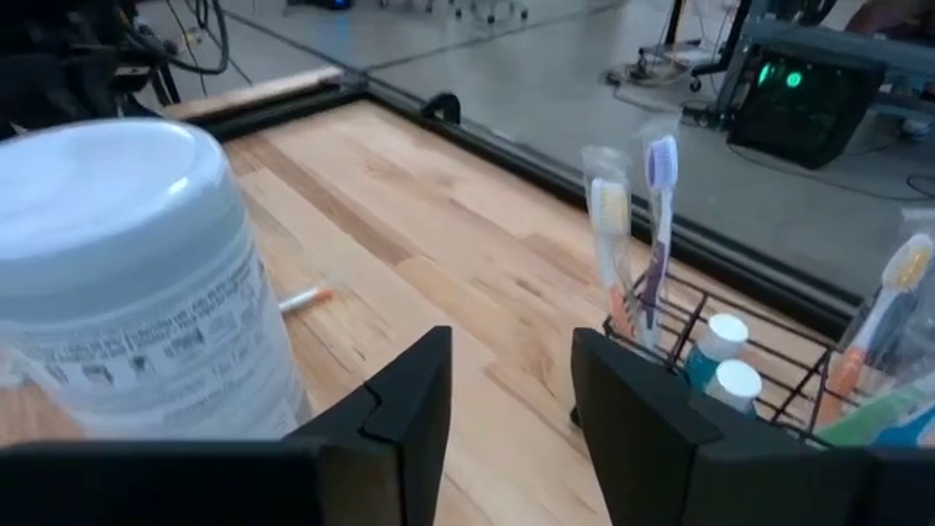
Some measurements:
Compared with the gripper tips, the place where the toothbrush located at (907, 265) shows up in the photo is higher.
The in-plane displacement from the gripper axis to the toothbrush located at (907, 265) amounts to 8.5 inches right and 1.2 inches down.
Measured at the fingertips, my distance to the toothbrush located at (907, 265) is 10.0 inches.
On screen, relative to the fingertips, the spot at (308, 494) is lower.
